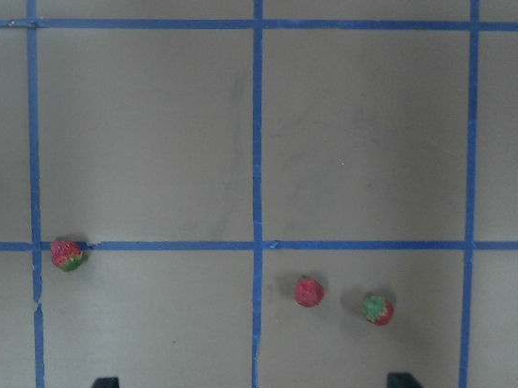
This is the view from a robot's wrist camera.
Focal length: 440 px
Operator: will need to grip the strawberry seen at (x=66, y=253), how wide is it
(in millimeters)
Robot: 31mm.
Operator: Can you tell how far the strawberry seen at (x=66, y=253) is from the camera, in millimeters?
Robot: 455mm.
